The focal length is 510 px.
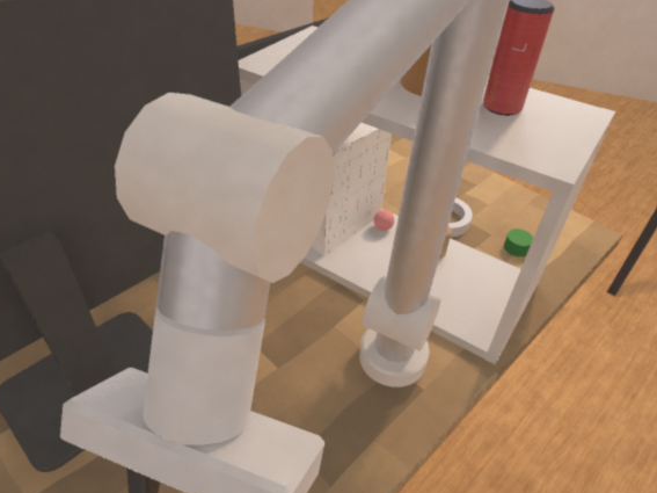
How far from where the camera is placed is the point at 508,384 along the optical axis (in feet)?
6.023

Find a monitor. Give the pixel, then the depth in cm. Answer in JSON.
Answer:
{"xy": [57, 174], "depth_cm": 53.3}

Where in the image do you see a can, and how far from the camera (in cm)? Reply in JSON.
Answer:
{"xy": [517, 53], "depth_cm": 60.9}

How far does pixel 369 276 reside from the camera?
2.914ft

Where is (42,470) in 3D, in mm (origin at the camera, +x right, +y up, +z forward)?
(-357, -279, 636)

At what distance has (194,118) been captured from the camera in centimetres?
24.5

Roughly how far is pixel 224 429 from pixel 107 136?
39.9 centimetres

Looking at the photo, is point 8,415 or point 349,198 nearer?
point 8,415

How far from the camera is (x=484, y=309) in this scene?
843mm

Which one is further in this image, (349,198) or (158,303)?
(349,198)

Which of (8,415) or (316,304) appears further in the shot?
(316,304)

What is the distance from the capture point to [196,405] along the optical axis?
26.4 centimetres

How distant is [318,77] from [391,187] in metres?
0.851

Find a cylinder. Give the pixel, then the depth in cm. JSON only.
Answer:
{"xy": [518, 243], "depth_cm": 95.0}

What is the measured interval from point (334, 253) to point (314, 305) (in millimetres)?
116

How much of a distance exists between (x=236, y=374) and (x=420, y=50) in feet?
0.766

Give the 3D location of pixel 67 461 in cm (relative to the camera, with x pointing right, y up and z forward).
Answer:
(-33.1, -27.2, 64.9)

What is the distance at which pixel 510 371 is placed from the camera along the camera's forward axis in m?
1.876

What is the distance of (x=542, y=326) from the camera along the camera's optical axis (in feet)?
2.799

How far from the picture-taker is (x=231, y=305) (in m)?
0.256
